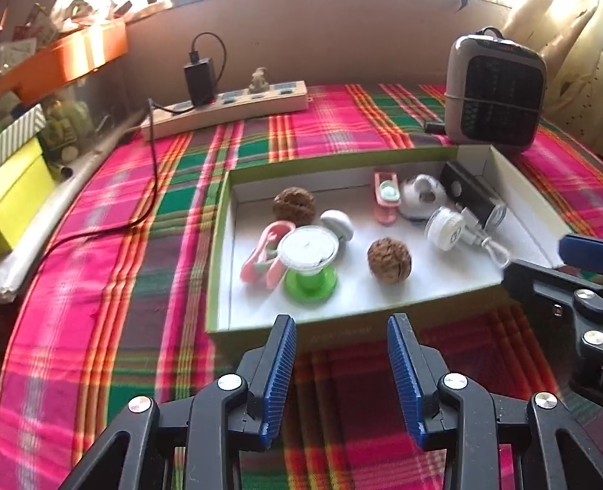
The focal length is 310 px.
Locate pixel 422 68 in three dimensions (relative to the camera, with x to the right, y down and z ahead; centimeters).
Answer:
(23.1, -35.4, 51.0)

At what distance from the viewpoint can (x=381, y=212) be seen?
232 millimetres

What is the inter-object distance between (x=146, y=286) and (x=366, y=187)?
0.198 m

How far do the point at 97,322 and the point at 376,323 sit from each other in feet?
0.650

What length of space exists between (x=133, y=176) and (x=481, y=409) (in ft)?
1.284

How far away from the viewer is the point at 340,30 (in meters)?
0.473

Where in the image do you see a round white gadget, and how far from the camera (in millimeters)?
(421, 197), 218 millimeters

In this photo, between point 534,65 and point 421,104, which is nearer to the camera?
point 534,65

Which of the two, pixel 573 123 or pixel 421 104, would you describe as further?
pixel 573 123

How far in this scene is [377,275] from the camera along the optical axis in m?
0.180

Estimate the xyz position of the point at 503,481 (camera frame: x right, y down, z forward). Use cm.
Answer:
(9.5, 12.0, 9.4)

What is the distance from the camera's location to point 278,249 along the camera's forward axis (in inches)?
6.91

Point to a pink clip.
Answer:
(260, 254)

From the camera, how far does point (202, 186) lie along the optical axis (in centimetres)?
29.4

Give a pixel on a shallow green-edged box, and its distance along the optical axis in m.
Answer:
[220, 224], 0.200 m

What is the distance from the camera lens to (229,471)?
5.1 centimetres

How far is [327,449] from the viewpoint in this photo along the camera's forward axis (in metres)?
0.126

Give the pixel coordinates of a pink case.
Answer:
(386, 197)

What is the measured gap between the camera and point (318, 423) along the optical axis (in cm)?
13.7

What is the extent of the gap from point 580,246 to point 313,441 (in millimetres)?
173

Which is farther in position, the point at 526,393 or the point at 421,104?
the point at 421,104
